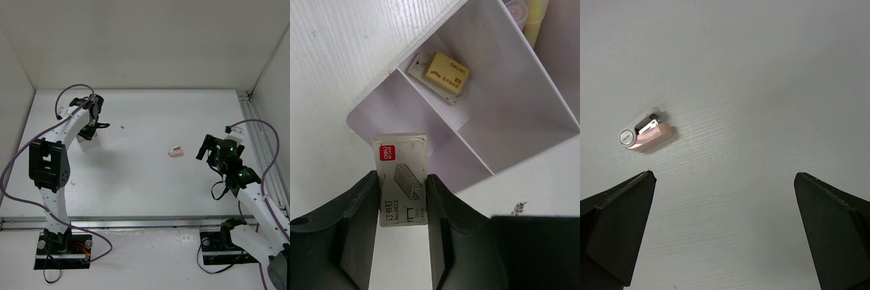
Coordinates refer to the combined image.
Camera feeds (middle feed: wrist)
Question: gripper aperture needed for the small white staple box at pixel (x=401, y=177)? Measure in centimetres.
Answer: 2.7 centimetres.

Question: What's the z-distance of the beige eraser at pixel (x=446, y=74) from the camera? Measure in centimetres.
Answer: 19.1 centimetres.

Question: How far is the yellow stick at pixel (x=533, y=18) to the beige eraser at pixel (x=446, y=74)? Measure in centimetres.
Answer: 7.1 centimetres.

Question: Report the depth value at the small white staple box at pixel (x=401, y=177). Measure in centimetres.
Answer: 13.5 centimetres.

